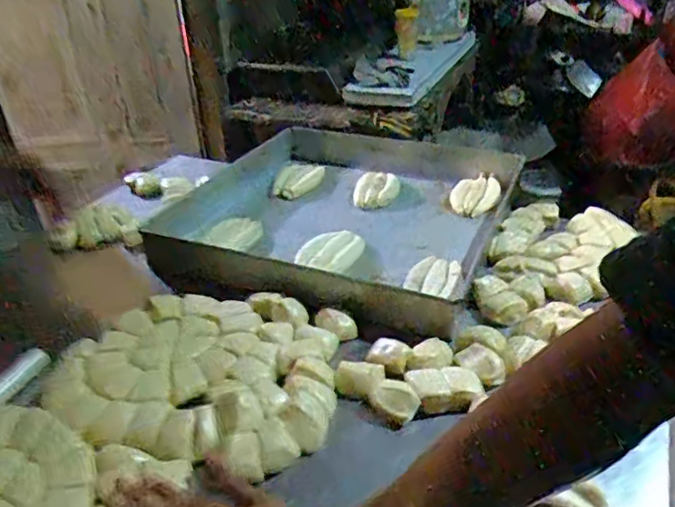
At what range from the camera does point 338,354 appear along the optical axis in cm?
65.8

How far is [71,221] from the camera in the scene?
845 millimetres

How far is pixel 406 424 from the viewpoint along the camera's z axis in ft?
1.834

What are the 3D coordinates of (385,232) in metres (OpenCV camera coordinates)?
(0.075, -0.033, 0.920)

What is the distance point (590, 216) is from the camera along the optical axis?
2.823 ft

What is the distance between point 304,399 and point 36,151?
616mm

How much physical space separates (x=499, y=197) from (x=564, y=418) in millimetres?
643

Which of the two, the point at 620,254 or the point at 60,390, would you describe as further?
the point at 60,390

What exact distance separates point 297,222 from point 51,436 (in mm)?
475

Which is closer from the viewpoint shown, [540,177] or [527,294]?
[527,294]

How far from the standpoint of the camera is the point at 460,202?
95.1 cm

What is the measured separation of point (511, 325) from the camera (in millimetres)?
661

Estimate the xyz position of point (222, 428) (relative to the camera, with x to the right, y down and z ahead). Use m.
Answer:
(-0.106, 0.160, 0.540)

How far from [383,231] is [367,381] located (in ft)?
1.201

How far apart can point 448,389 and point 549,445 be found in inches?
8.69

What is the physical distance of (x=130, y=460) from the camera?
0.514 metres

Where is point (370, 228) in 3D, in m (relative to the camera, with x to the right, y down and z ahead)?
(0.052, -0.039, 0.920)

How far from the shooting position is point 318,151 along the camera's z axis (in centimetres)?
105.6

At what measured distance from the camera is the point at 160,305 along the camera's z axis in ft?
2.351

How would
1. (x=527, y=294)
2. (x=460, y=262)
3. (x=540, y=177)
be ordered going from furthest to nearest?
(x=540, y=177)
(x=460, y=262)
(x=527, y=294)

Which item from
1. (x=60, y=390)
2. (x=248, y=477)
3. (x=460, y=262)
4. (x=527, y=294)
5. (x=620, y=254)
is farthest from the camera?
(x=460, y=262)

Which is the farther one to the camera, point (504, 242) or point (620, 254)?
point (504, 242)

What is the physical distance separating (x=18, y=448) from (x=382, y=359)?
13.99 inches
